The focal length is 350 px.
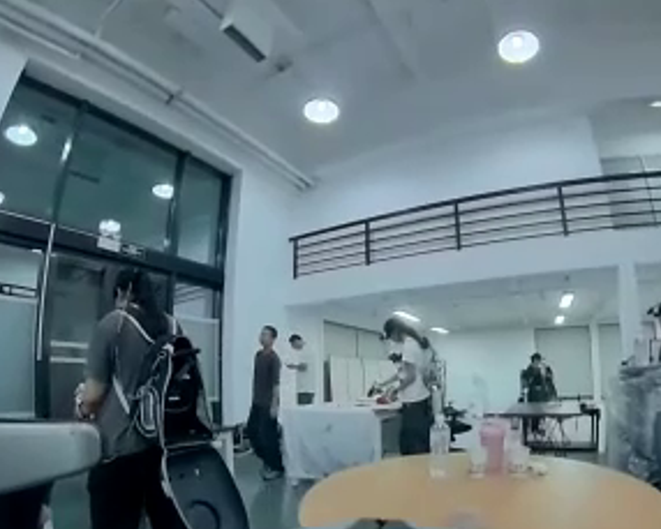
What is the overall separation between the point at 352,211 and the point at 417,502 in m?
5.527

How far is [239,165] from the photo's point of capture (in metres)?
5.704

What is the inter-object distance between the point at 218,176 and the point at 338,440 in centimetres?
473.7

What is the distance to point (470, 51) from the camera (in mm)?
5055

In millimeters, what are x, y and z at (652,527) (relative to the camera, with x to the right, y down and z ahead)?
(660, 513, 398)

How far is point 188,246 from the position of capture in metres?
5.197

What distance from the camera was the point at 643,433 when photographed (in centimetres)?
103.2

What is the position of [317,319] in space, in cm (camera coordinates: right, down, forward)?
(-25.0, 103.0, 652.5)

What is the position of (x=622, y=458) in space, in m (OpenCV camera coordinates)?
(1.364, 0.854, 1.117)

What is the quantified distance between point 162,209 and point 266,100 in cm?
255.7

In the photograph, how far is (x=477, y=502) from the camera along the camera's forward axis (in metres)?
0.695

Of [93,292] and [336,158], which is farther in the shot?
[336,158]

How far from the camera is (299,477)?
287.2 centimetres

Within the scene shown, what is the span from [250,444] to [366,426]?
2.335 m

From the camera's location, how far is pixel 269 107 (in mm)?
6077

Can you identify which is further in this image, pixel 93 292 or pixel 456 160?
pixel 456 160

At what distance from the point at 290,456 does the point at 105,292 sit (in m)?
2.868

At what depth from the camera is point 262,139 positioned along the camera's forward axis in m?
5.937

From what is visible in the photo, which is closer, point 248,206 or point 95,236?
point 95,236

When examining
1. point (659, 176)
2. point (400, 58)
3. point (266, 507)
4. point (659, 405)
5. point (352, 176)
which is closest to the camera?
point (659, 405)

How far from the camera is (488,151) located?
5.180 meters

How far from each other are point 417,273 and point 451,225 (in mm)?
910

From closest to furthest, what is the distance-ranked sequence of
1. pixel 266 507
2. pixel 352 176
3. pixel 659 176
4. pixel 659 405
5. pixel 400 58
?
pixel 659 405 → pixel 266 507 → pixel 659 176 → pixel 400 58 → pixel 352 176
